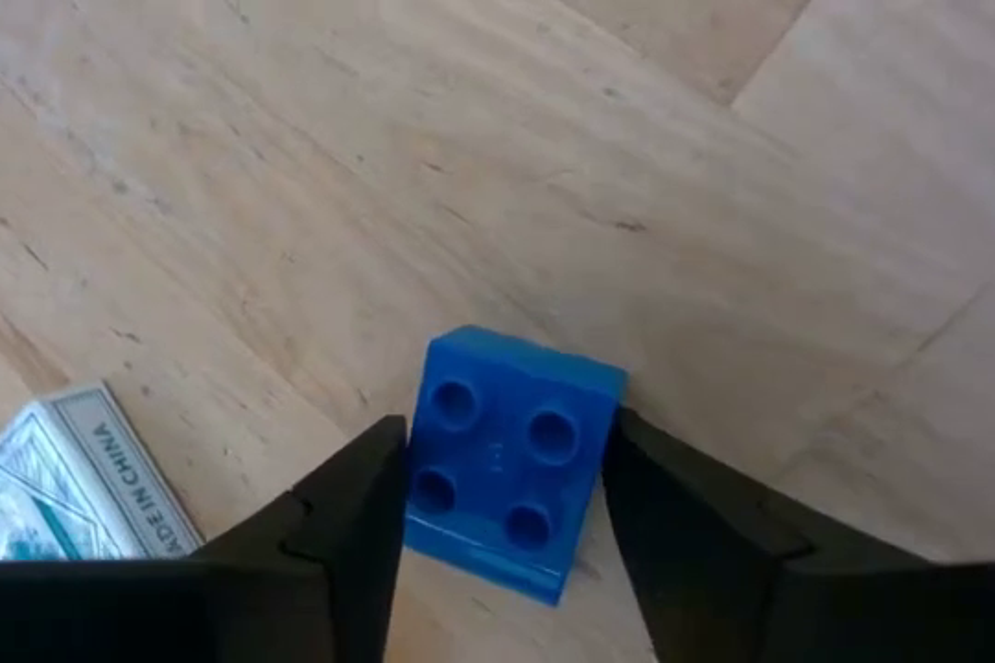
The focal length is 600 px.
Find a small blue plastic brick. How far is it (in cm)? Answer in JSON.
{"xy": [518, 398], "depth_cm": 9.1}
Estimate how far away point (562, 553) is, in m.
0.09
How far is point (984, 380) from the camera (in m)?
0.08
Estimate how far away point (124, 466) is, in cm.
12.7
